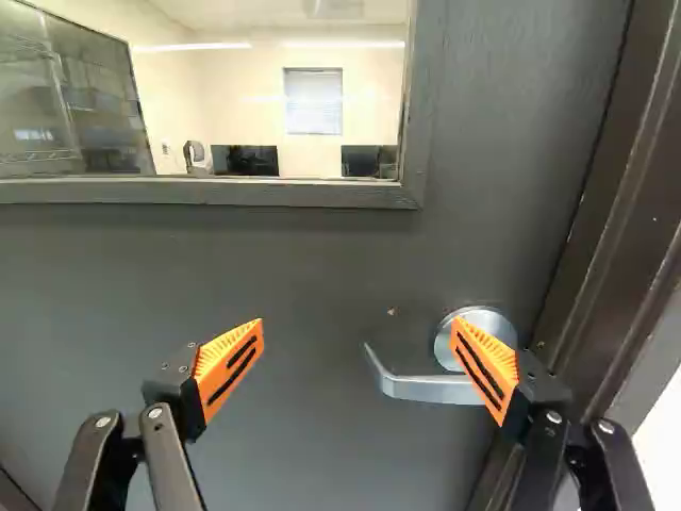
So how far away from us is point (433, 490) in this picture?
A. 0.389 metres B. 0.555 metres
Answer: A
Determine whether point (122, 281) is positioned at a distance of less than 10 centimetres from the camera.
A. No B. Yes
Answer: A
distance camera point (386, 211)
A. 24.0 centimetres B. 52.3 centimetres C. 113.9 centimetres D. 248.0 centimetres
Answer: A
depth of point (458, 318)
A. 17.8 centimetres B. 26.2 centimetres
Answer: A
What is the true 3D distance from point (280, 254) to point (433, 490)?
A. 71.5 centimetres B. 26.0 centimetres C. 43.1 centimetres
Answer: C
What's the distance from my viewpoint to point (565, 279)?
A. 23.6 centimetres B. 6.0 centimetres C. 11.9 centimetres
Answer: A
